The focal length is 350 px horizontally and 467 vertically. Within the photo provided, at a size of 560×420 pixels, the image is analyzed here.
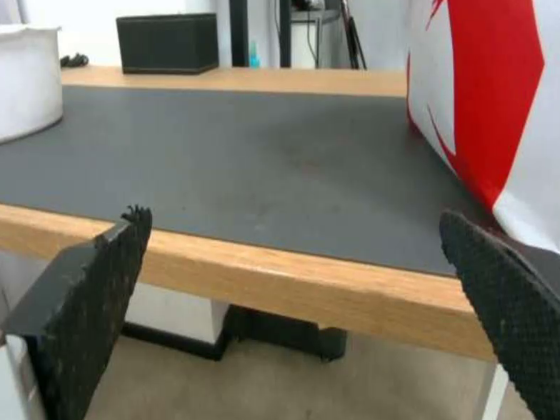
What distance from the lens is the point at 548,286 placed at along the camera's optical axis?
8.3 cm

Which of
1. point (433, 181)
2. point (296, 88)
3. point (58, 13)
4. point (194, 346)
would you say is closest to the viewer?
point (433, 181)

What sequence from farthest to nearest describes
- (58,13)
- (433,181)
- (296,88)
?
(58,13), (296,88), (433,181)

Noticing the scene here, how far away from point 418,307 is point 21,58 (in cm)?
46.2

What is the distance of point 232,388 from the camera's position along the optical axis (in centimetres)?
114.5

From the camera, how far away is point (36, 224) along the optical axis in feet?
1.02

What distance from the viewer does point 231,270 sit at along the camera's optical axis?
275 mm

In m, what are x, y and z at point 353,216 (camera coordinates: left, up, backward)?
(-0.064, -0.004, -0.305)

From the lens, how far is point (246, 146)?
430mm

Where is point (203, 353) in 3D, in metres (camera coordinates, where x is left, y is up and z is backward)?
(0.280, -0.391, -1.246)

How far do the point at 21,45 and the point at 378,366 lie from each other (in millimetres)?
1163

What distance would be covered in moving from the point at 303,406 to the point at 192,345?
0.44 metres

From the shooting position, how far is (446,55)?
10.53 inches

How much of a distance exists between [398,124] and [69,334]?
1.551 feet

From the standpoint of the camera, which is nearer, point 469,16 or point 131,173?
point 469,16

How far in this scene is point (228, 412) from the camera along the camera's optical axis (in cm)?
108.0

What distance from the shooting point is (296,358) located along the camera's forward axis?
1.23 m

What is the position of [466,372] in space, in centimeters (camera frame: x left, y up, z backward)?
(-62.0, -40.8, -116.6)

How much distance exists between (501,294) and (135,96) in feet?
2.13

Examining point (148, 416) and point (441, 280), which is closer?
point (441, 280)

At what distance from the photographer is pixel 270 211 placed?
311 millimetres

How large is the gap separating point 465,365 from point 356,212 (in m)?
1.12

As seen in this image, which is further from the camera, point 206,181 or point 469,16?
point 206,181
